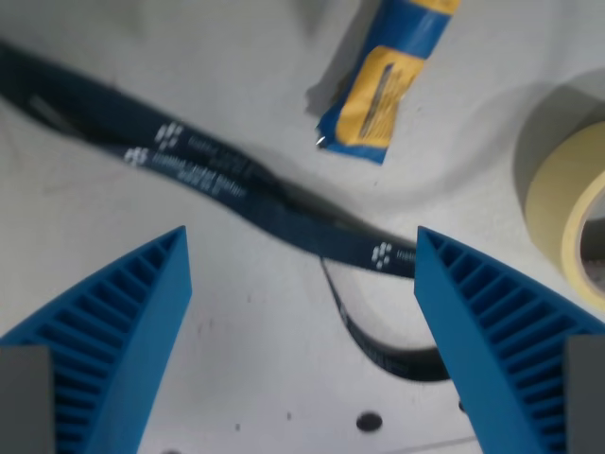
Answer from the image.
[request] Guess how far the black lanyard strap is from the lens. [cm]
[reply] 29.8 cm.
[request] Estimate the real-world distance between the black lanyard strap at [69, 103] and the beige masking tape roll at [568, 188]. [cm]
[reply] 26.0 cm.
